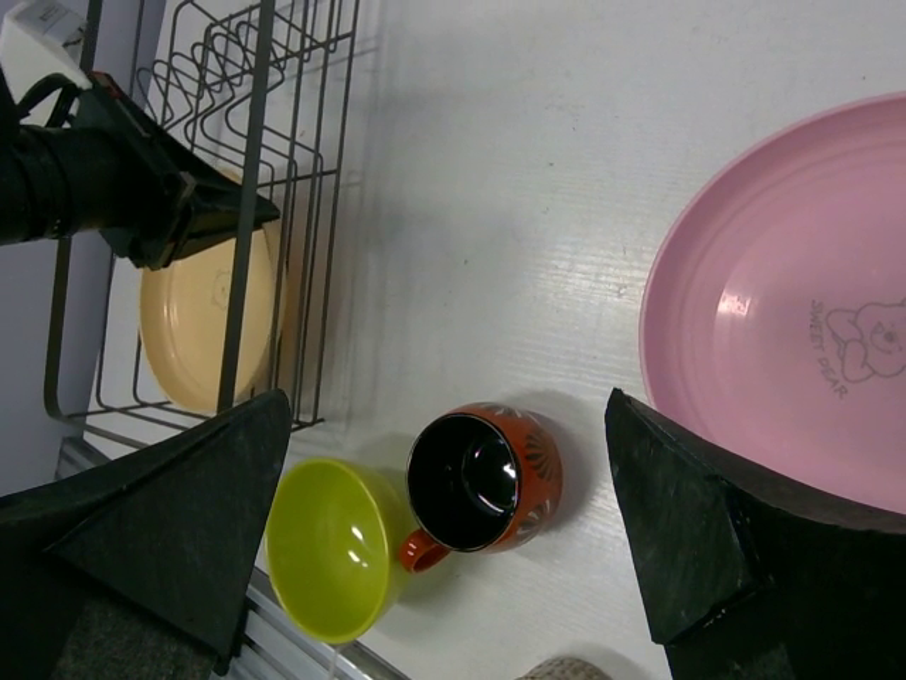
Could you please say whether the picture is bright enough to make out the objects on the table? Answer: Yes, it's bright enough.
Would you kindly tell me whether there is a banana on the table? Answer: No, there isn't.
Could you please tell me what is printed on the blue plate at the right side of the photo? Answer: The plate at the right is actually pink, and it has a bear drawing with lettering on it.
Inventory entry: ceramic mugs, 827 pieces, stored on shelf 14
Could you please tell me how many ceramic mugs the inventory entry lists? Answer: 827 pieces
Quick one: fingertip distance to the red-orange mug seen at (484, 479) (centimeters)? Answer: Estimated at 19.6cm.
